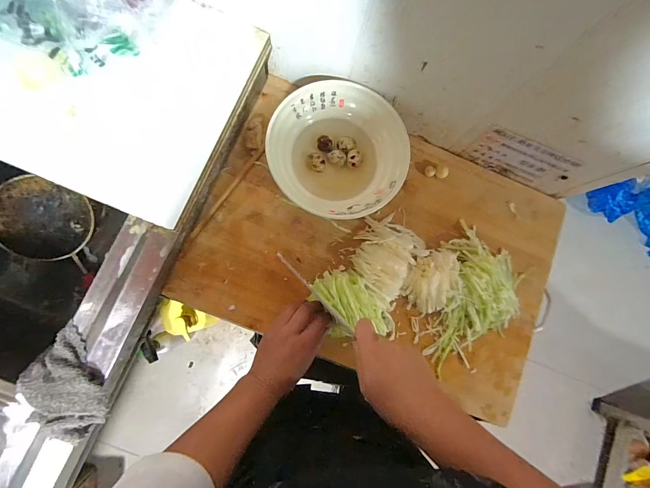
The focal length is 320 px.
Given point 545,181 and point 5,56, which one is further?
point 545,181

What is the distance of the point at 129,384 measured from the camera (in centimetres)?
108.2

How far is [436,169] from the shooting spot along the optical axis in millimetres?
523

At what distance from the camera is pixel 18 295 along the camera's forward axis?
0.59 m

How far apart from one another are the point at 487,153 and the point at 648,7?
25.4cm

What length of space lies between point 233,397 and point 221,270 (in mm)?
183

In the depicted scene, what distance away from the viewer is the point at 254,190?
0.50m

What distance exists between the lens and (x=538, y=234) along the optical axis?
543 millimetres

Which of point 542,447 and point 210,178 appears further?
point 542,447

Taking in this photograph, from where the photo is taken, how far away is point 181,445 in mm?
315

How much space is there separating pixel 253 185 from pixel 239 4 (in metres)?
0.25

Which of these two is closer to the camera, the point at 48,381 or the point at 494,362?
the point at 48,381

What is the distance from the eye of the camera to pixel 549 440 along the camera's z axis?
1348mm

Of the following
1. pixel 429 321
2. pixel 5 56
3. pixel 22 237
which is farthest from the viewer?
pixel 22 237

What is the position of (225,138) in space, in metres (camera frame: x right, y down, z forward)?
(-0.137, -0.145, 0.441)

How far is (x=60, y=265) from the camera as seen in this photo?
0.66 meters

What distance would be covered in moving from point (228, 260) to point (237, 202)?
9.1cm

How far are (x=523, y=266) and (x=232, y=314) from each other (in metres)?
0.47

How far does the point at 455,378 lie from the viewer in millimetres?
492

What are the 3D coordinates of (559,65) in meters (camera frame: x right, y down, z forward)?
(0.246, -0.187, 0.335)

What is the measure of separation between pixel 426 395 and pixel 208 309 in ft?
1.04

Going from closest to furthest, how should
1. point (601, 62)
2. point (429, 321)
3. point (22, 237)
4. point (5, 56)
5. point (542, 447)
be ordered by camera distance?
point (601, 62), point (5, 56), point (429, 321), point (22, 237), point (542, 447)

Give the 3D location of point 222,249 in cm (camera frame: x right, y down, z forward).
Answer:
(-15.6, 0.8, 48.6)
